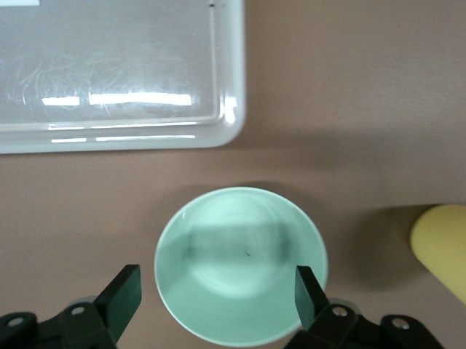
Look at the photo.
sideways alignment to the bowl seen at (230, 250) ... 0.6 centimeters right
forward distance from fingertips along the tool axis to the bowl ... 7.3 centimeters
